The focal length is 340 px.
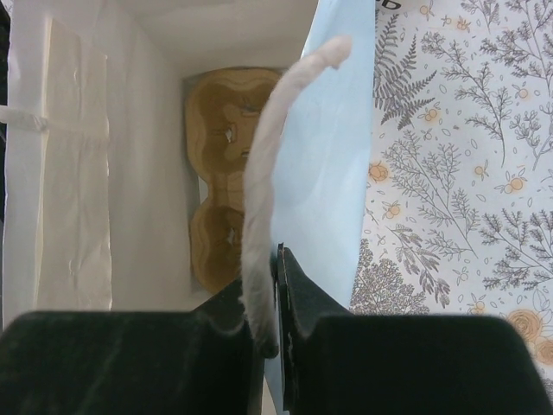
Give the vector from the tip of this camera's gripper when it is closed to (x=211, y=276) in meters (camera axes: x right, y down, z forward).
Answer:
(-0.060, 0.041, 0.167)

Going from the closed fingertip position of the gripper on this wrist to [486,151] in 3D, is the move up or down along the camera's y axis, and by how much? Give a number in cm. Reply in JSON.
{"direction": "up", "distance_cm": 8.2}

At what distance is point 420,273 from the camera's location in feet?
1.221

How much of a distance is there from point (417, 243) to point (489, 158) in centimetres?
11.7

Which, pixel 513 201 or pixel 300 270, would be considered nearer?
pixel 300 270

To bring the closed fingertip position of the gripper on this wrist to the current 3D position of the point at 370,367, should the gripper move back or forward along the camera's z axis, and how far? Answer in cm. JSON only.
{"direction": "back", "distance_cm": 11.5}

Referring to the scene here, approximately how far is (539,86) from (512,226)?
147mm

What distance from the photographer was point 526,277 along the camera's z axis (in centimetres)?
36.5

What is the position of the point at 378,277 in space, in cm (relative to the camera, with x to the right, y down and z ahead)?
(11.3, 7.4, 37.6)

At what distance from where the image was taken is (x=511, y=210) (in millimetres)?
360

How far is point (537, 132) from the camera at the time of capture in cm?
35.2

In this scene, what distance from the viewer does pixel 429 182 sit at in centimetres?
36.3

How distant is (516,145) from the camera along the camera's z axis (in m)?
0.354

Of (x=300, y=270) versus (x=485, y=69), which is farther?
(x=485, y=69)

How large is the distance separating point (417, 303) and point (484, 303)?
72mm

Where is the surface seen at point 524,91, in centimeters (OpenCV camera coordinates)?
(25.7, -12.5, 34.9)

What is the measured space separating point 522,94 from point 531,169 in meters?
0.078

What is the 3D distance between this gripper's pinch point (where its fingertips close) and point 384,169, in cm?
25.4

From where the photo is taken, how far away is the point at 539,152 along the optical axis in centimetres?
35.3

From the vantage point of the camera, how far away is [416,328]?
0.033 meters

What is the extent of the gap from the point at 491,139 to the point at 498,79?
0.202ft

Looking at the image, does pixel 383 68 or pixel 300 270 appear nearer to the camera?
pixel 300 270

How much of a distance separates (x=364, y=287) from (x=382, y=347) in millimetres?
362

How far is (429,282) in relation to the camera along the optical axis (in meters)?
0.372

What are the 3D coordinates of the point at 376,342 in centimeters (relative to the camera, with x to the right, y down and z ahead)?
(1.0, 1.3, 3.4)
